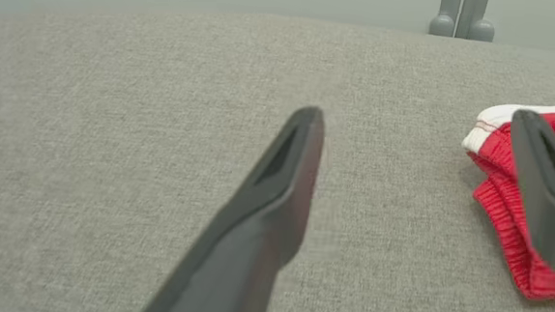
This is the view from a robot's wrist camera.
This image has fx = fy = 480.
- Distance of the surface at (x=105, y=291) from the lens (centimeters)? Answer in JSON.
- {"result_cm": 22.9}
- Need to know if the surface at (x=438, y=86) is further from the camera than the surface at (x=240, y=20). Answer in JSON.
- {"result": false}
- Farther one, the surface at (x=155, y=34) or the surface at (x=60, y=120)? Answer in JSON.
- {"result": "surface at (x=155, y=34)"}
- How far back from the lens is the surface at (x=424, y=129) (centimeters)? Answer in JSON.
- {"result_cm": 29.1}
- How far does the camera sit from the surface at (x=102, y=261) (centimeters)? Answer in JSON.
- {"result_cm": 23.9}
